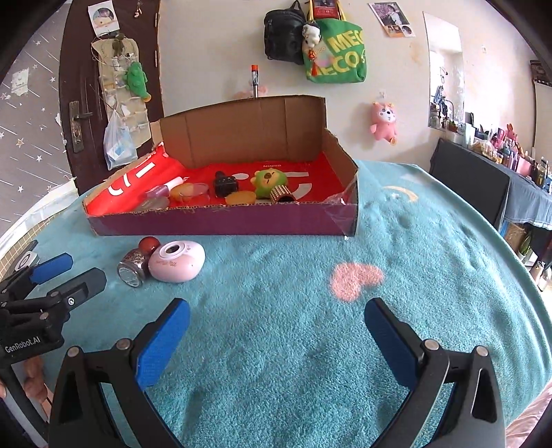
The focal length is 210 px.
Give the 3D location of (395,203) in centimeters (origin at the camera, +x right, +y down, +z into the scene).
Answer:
(16.9, -5.1, 26.4)

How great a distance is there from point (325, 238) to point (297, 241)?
0.03 m

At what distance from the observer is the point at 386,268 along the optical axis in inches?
6.55

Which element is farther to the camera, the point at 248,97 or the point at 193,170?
the point at 248,97

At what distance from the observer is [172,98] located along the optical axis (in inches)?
42.16

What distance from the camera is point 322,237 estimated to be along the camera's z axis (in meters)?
0.21

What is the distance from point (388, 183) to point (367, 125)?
96.6cm

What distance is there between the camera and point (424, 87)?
2.571 ft

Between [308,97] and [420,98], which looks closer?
[308,97]

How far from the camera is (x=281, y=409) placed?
86 mm

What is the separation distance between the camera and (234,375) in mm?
105

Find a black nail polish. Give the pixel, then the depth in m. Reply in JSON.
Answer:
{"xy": [225, 184], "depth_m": 0.280}

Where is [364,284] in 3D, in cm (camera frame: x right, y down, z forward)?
(7.0, 3.6, 15.6)

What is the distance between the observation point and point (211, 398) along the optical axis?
91mm

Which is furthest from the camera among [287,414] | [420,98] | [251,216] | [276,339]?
[420,98]

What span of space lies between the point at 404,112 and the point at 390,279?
1289 mm

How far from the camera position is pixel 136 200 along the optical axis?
0.29 meters

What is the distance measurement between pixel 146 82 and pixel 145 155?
1.10 m
